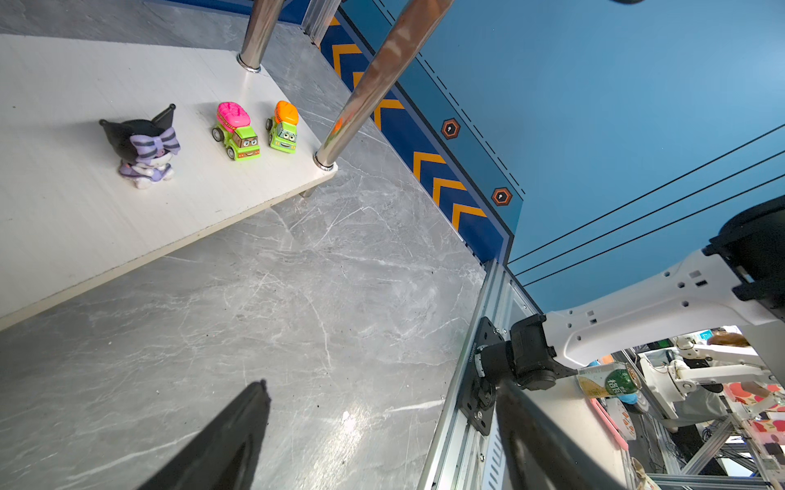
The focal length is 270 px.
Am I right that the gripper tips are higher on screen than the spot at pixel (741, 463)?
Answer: Yes.
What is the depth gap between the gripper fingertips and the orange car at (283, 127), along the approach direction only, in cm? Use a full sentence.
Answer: Ignoring sideways offset, the orange car at (283, 127) is ahead of the fingertips along the tool axis by 27.8 cm.
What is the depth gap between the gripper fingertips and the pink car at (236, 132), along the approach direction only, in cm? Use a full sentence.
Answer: Ignoring sideways offset, the pink car at (236, 132) is ahead of the fingertips along the tool axis by 23.2 cm.
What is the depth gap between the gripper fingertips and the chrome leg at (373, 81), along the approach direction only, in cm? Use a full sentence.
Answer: Ignoring sideways offset, the chrome leg at (373, 81) is ahead of the fingertips along the tool axis by 26.5 cm.
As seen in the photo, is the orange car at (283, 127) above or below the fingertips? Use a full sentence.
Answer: The orange car at (283, 127) appears above the fingertips in the photo.
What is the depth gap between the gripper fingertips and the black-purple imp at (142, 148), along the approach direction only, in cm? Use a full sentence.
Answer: Ignoring sideways offset, the black-purple imp at (142, 148) is ahead of the fingertips along the tool axis by 14.2 cm.
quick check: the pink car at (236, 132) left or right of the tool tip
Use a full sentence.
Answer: From the hand's current position, the pink car at (236, 132) is to the left.
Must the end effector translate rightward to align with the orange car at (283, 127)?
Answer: no
